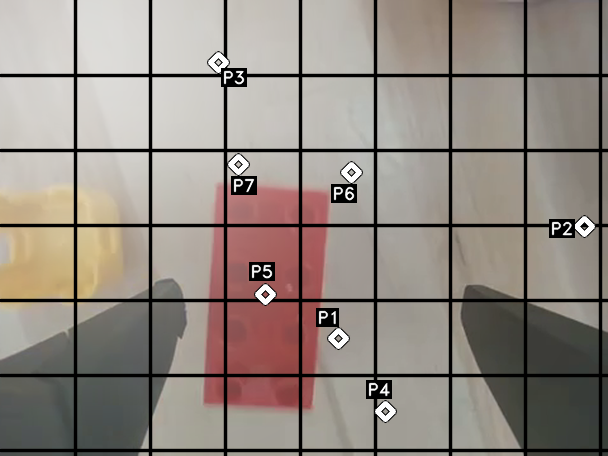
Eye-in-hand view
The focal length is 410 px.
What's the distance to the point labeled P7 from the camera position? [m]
0.135
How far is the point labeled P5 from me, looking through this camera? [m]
0.111
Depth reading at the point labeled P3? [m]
0.132
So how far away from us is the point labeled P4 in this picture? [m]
0.145
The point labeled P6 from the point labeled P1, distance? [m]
0.056
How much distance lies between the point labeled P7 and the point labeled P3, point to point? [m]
0.033
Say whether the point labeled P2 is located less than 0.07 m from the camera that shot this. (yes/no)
no
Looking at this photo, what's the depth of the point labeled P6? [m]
0.138
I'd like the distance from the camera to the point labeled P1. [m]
0.142
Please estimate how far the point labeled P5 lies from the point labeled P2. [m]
0.114
